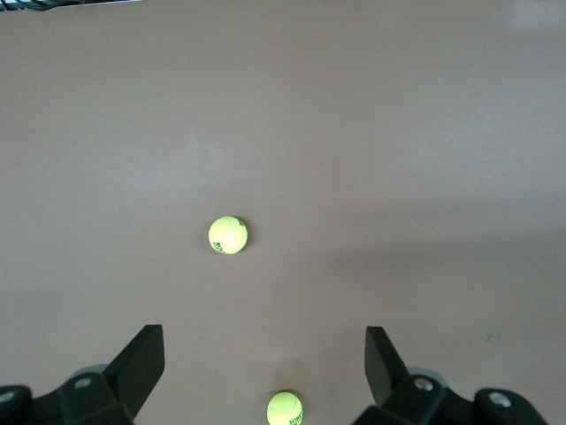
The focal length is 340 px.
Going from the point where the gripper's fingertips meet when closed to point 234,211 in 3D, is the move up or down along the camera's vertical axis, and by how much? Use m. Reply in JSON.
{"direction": "up", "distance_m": 0.072}

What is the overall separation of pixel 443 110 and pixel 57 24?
0.723 metres

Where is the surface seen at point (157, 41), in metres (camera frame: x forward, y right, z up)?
(0.621, -0.233, 0.319)

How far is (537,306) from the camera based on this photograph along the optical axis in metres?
0.661

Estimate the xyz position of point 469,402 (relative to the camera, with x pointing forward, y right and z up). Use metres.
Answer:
(0.105, 0.056, -0.057)

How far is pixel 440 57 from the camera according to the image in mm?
621

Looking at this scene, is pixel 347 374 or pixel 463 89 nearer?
pixel 463 89

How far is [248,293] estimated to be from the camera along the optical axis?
0.661 meters

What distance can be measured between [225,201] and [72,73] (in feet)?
1.206

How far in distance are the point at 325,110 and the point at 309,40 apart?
12.8 cm

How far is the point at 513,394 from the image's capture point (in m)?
0.098

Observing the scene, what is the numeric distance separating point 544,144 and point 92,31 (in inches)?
33.87

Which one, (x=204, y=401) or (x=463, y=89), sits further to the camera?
(x=204, y=401)

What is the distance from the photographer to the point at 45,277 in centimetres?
65.8

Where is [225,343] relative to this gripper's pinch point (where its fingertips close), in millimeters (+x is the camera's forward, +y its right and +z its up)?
(505, -107, -186)

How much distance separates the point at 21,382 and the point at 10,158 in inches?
17.38

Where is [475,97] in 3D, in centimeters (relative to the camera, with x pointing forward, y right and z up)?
(62.7, 35.0, 21.8)

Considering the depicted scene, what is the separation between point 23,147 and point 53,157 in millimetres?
58

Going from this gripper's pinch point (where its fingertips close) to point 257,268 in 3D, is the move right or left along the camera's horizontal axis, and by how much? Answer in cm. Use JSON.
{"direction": "left", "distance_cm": 4.3}

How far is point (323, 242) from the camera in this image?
652mm

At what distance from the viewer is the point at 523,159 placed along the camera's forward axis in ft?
2.090

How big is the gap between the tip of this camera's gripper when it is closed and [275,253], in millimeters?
490

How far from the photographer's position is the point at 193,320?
2.184 feet

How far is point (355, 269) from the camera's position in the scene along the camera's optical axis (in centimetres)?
65.6
